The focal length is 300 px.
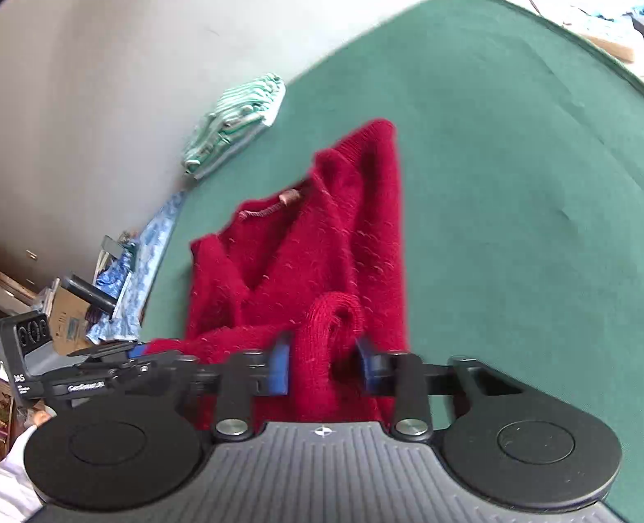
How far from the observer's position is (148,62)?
1.649ft

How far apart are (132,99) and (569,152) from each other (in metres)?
0.84

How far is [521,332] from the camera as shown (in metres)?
0.18

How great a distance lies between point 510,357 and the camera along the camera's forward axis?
178 mm

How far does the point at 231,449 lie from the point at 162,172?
882 millimetres

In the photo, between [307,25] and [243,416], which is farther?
[307,25]

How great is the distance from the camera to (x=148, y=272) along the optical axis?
64.7 cm

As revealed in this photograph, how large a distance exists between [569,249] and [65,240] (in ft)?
5.19

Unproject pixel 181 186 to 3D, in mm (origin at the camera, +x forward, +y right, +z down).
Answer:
(809, -406, -218)

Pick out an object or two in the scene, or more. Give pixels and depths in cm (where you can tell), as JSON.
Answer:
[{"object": "sweater", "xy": [335, 321]}, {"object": "blue patterned cloth", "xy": [132, 286], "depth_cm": 69.2}]

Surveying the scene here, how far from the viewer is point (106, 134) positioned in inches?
25.34

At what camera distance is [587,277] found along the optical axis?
158mm

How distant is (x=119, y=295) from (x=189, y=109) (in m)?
0.58

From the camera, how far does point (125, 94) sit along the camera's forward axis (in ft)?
1.83

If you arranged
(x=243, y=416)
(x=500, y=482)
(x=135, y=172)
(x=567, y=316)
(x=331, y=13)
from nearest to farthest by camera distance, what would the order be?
(x=500, y=482), (x=243, y=416), (x=567, y=316), (x=331, y=13), (x=135, y=172)

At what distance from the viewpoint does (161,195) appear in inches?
32.64

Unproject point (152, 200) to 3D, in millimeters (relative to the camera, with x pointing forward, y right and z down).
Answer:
(845, -527, -193)

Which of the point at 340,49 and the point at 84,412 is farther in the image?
the point at 340,49
